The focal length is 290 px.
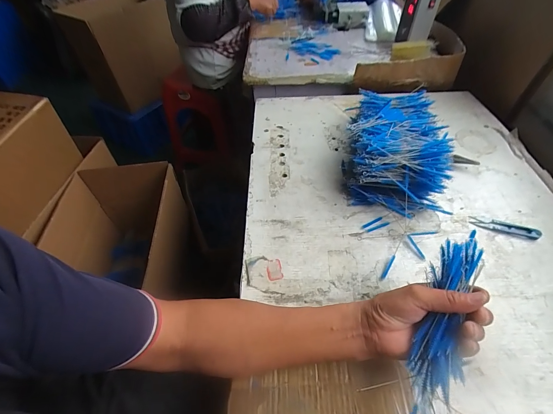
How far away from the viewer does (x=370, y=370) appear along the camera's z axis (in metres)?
0.356

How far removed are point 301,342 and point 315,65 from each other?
2.817 feet

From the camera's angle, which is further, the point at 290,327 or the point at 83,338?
the point at 290,327

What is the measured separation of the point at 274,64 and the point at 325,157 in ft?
1.441

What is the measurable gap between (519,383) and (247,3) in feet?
3.774

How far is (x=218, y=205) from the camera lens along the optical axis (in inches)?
53.75

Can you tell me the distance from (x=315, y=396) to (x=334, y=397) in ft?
0.073

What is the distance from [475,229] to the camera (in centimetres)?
49.9

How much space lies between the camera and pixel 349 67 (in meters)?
0.945

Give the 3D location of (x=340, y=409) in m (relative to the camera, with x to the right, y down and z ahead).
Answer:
(0.076, 0.239, 0.338)

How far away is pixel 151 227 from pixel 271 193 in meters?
0.827

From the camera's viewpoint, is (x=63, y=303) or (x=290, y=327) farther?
(x=290, y=327)

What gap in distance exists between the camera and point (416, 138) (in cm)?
52.6

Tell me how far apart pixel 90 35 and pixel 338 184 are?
1.446m

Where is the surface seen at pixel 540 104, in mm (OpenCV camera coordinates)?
(644, -252, 700)

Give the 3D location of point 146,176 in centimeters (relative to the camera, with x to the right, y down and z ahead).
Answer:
(-47.1, -11.3, 103.9)

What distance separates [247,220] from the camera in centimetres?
52.7

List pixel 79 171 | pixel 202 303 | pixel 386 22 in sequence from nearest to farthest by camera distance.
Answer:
pixel 202 303, pixel 79 171, pixel 386 22

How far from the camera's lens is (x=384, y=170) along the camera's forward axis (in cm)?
49.4

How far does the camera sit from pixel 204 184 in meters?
1.358

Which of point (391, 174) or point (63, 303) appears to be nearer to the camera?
point (63, 303)

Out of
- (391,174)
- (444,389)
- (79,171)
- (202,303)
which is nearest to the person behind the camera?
(444,389)

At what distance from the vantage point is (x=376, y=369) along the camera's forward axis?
354 mm
